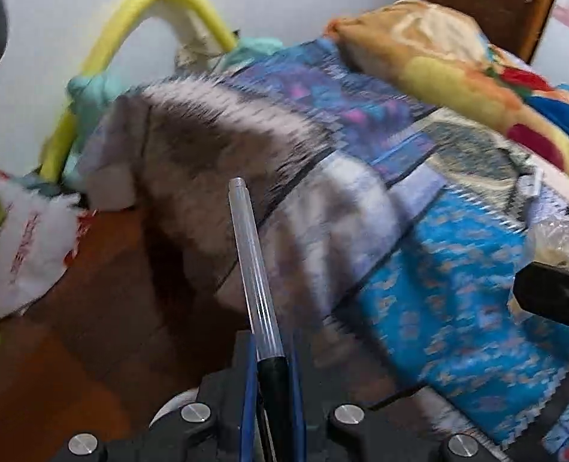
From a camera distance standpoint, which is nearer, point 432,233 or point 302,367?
point 302,367

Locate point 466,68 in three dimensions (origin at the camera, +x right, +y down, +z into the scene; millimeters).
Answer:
(371, -336, 634)

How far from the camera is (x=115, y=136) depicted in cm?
44.1

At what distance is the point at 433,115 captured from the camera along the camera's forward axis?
0.54m

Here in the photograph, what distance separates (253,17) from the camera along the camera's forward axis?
1.30 m

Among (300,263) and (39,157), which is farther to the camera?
(39,157)

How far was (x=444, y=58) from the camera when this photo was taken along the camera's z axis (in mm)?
643

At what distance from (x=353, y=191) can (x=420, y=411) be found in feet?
0.75

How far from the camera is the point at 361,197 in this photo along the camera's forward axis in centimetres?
33.5

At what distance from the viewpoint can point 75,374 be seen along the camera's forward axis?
60.2 centimetres

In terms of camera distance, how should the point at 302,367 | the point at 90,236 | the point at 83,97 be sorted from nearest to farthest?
the point at 302,367
the point at 83,97
the point at 90,236

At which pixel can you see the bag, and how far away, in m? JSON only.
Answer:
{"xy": [553, 242], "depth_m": 0.111}

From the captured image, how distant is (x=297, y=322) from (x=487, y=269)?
0.20 m

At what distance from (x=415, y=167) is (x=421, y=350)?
0.21 meters

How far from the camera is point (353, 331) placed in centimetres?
35.3

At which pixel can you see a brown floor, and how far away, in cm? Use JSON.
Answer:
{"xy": [106, 344], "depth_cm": 66.4}

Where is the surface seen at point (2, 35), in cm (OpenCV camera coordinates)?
(-56.7, -41.3, 50.3)

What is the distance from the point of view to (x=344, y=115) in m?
0.38

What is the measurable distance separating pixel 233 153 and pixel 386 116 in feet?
0.67

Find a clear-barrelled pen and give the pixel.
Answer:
(254,284)
